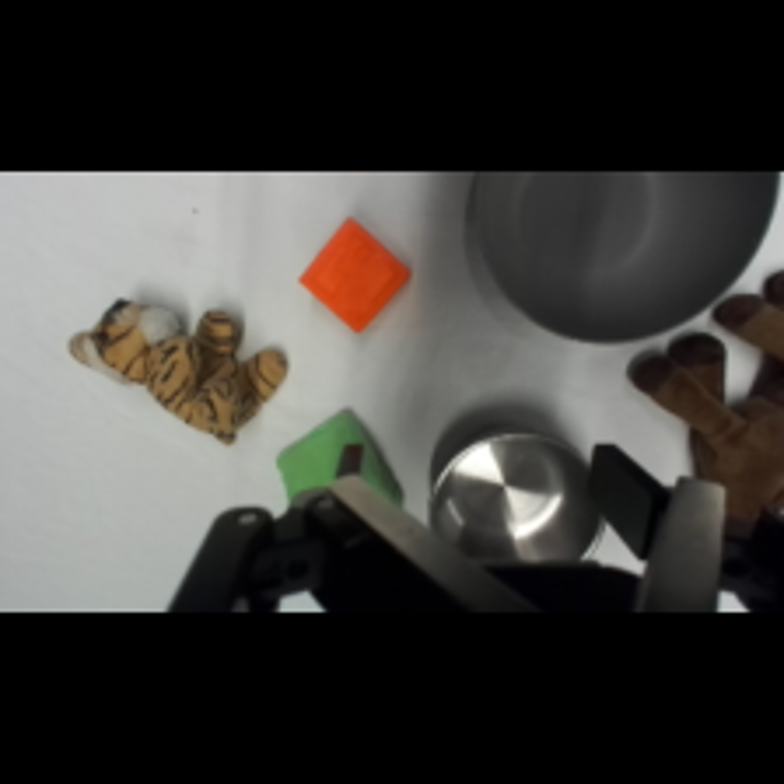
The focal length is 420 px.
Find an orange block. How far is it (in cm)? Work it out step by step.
Location: (355, 274)
Opposite edges: (328, 307), (381, 246)
Span in pixels = sqrt((381 - 328)^2 + (307 - 246)^2) = 81 px
True span ≈ 5.4 cm
Depth = focal length * true span / span in pixels = 420 * 5.4 / 81 = 28.0 cm
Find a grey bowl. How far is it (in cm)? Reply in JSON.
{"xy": [596, 257], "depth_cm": 31.3}
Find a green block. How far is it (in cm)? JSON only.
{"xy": [313, 460], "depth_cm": 34.9}
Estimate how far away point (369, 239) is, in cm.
27.9
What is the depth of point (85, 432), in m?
0.38
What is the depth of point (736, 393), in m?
0.34
